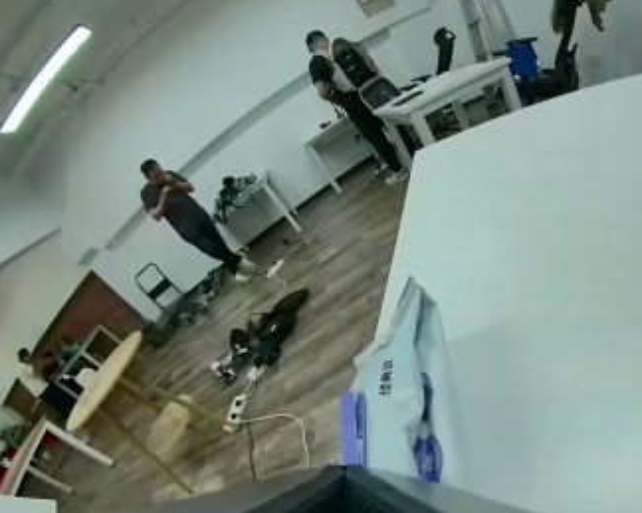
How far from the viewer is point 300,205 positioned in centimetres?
415.4

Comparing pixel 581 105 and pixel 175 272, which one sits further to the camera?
pixel 175 272

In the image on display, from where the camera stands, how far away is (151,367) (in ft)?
10.346

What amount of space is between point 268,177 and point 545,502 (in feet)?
12.834

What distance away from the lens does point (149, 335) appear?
146.60 inches

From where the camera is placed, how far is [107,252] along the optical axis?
3885mm

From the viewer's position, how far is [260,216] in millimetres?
4080

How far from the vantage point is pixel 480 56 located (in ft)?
9.746

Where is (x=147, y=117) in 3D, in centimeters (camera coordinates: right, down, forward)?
(-213.0, -177.1, 342.6)

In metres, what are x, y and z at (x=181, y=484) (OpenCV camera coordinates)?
(-0.793, 1.182, 1.247)

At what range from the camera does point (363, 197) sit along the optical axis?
3137 mm

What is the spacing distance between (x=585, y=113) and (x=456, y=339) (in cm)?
49.7

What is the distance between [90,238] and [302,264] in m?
3.319

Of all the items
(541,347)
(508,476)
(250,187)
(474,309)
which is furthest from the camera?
(250,187)

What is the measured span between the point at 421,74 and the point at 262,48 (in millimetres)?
2016

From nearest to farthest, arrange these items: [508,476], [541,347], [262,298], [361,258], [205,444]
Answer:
[508,476] < [541,347] < [205,444] < [361,258] < [262,298]

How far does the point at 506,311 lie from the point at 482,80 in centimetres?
149.4

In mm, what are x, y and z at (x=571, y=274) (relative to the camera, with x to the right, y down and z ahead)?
(201, 6, 195)

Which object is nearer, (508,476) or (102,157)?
(508,476)

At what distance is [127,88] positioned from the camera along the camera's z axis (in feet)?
10.664

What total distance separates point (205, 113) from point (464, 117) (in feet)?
9.759

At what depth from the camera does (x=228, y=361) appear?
6.612 ft
